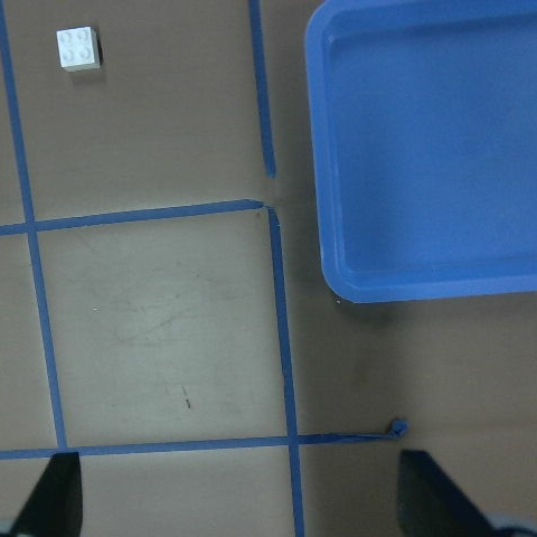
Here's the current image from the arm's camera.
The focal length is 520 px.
What's the sideways correction so the jaws line up with the white block located at column 78, row 49? No need to be exact. Write numbers in words.
Answer:
left by thirteen centimetres
Estimate how far the tray located at column 434, row 94 sits to the left or right of the gripper tips. No need to be exact. Write numbers in words.
Answer:
right by twenty centimetres
Am I supposed to move up or down in my camera frame to point at the tray located at column 434, row 94?
Answer:
up
